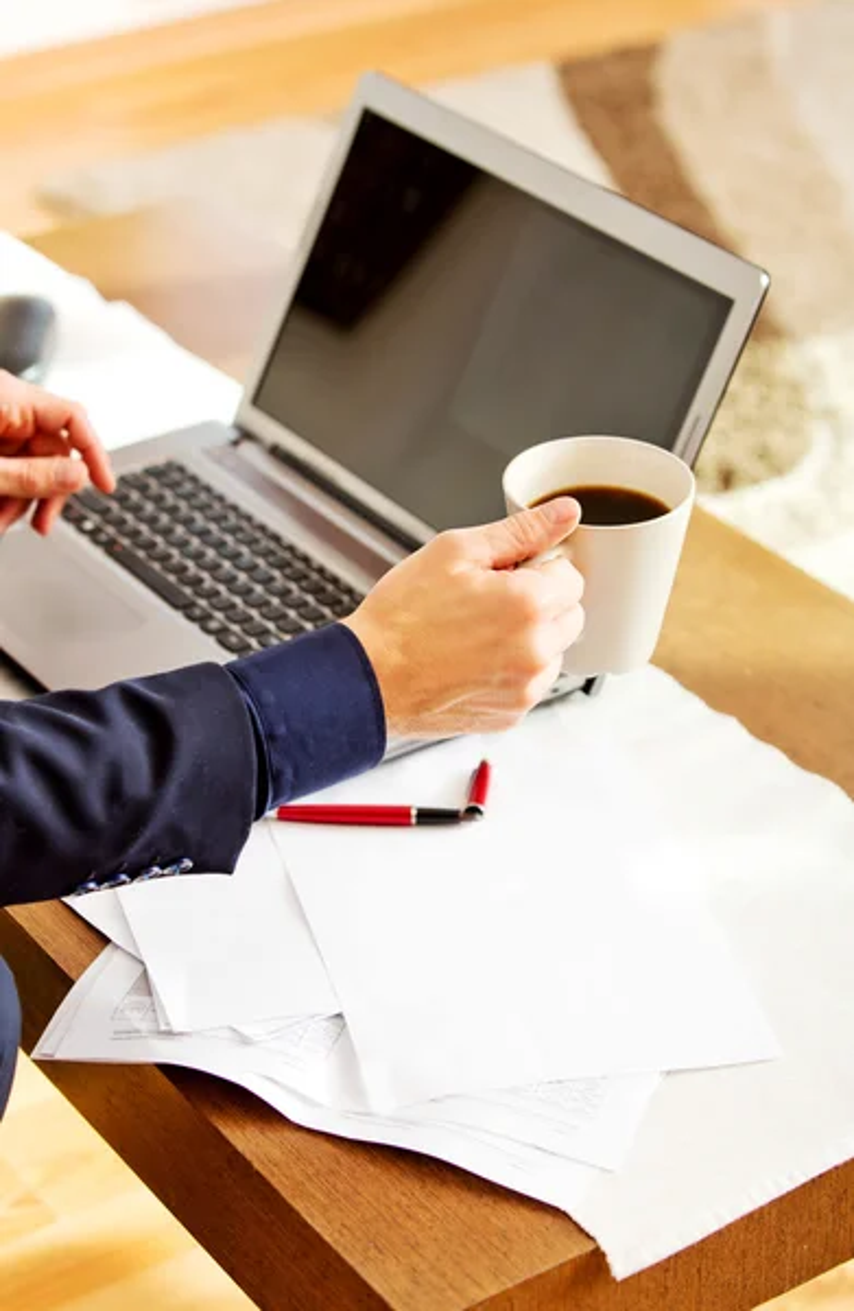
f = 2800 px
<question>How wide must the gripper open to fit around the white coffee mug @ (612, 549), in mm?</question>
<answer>73mm.</answer>
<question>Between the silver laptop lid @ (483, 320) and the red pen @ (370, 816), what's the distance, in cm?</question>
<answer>30.6cm.</answer>
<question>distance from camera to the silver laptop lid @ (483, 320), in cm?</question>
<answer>146.4cm.</answer>
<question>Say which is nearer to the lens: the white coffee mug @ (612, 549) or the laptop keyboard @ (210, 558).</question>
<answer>The white coffee mug.</answer>
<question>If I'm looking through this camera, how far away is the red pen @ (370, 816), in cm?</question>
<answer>129.8cm.</answer>
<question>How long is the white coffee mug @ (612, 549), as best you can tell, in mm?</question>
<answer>107mm.</answer>
